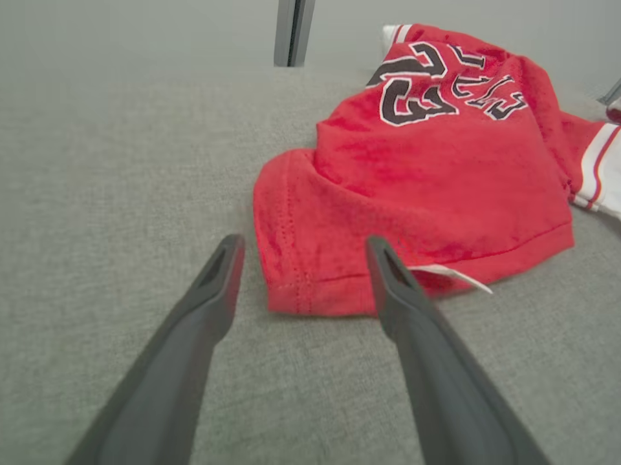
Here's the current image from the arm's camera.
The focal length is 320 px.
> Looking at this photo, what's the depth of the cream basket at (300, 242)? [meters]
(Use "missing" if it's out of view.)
missing
